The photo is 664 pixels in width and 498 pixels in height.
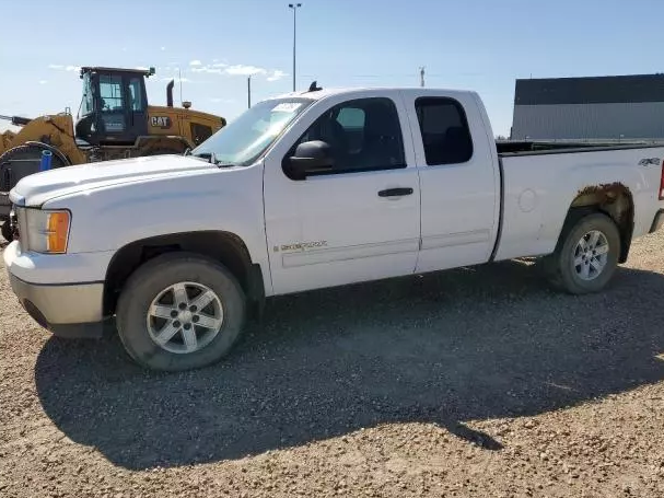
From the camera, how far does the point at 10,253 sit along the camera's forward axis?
13.6 ft

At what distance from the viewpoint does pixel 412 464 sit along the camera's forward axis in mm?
3002

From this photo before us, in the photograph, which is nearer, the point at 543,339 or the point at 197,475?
the point at 197,475

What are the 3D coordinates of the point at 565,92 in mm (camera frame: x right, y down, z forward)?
(22039, -14795, 53462)

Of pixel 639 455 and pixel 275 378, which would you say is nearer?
pixel 639 455

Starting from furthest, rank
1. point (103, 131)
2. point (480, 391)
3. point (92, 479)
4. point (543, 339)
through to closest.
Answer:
point (103, 131)
point (543, 339)
point (480, 391)
point (92, 479)

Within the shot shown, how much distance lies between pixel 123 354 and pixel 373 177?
238 centimetres

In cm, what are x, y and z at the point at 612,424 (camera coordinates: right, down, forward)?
(168, 105, 339)

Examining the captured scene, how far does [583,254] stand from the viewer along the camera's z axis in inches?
230

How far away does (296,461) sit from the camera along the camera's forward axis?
305 centimetres

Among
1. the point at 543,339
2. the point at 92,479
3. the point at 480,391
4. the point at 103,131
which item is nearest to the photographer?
the point at 92,479

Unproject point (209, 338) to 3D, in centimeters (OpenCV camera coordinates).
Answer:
(-90, 66, 416)

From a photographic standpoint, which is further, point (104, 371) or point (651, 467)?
point (104, 371)

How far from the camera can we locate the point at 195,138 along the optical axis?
1532 cm

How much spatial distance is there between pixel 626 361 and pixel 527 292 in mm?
1718

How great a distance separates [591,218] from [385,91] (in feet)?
8.56

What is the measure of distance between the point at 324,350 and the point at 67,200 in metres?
2.14

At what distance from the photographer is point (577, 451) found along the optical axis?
10.2 ft

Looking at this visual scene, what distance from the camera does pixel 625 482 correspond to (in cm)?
285

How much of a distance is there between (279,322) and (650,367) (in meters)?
2.97

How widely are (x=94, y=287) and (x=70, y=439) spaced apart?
3.17 ft

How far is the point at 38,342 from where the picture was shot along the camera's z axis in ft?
15.3

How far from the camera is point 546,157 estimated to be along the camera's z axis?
5275 millimetres
